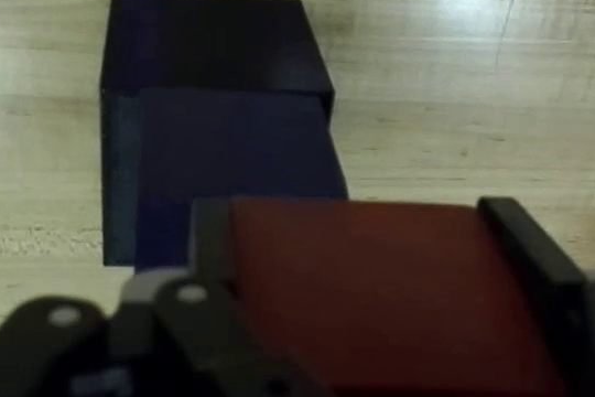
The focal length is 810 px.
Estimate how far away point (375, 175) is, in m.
0.327
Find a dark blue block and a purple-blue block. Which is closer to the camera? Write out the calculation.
Dark blue block: at (233, 145), depth: about 20.1 cm
Purple-blue block: at (193, 42), depth: about 24.8 cm
Depths: 20.1 < 24.8
Answer: dark blue block
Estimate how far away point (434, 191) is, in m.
0.332
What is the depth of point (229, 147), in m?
0.200
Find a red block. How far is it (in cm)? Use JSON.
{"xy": [374, 282], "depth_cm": 13.8}
